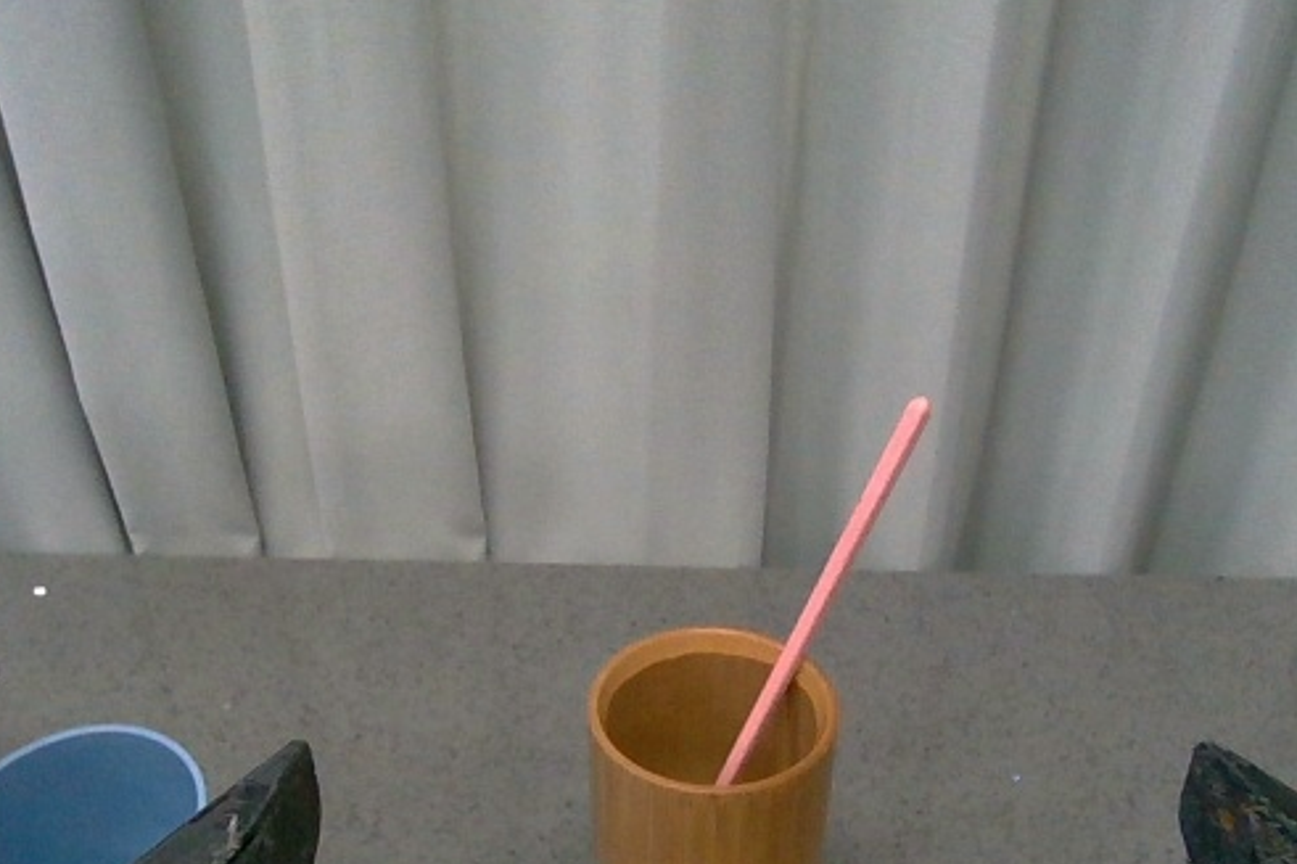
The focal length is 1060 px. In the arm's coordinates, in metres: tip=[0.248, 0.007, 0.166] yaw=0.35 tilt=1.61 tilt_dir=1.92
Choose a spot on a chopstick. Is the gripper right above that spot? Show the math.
Chopstick: at (828, 579)
Spot straight below the gripper: below the picture
Error right in the picture ≈ 0.048 m
Error up in the picture ≈ 0.223 m
Picture right, in the arm's axes = (cos(yaw), sin(yaw)) = (cos(0.35), sin(0.35)) = (0.939, 0.343)
Picture up, in the arm's axes = (-sin(yaw), cos(yaw)) = (-0.343, 0.939)
Move = error right × picture right + error up × picture up = 0.048 × (0.939, 0.343) + 0.223 × (-0.343, 0.939) = (-0.031, 0.226) m
Target = tip + move = (0.248, 0.007) + (-0.031, 0.226) = (0.217, 0.233) m
Distance to move = √((-0.031)² + 0.226²) = 0.228 m
Lined up (within 0.02 m)? 0.228 ≥ 0.02, so no
